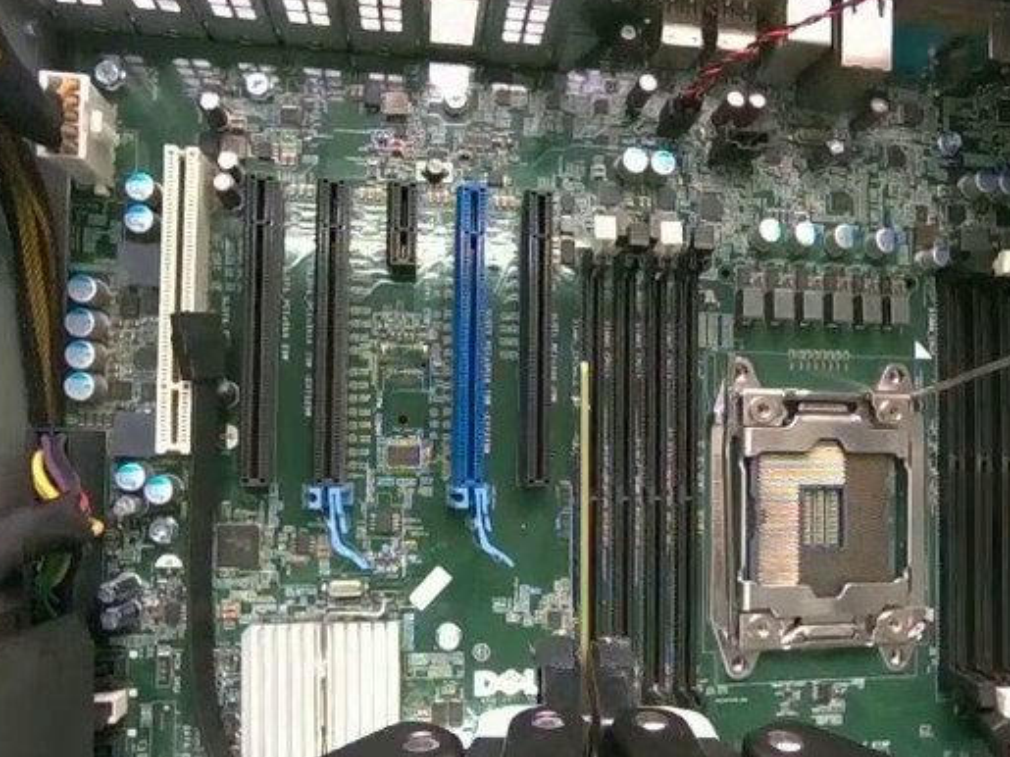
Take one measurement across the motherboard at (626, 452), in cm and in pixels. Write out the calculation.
Actual size ≈ 26.3 cm
Endpoints: (109, 441), (940, 460)
Size in pixels = √((940 - 109)² + (460 - 441)²) = 831 px
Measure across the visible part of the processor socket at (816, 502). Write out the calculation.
Actual size ≈ 8.3 cm
Endpoints: (813, 392), (821, 647)
Size in pixels = √((821 - 813)² + (647 - 392)²) = 255 px
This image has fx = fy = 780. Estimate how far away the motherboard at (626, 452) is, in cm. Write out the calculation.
Depth = focal length × actual size / size in pixels = 780 × 26.3 / 831 = 24.7 cm
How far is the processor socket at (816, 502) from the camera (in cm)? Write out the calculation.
Depth = focal length × actual size / size in pixels = 780 × 8.3 / 255 = 25.4 cm
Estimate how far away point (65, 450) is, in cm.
19.6
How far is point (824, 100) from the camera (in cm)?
25.4
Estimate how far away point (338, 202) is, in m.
0.226
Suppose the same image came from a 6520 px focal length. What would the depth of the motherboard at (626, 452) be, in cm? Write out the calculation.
Depth = focal length × actual size / size in pixels = 6520 × 26.3 / 831 = 206.3 cm
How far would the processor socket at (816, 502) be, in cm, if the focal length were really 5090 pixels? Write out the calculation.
Depth = focal length × actual size / size in pixels = 5090 × 8.3 / 255 = 165.7 cm
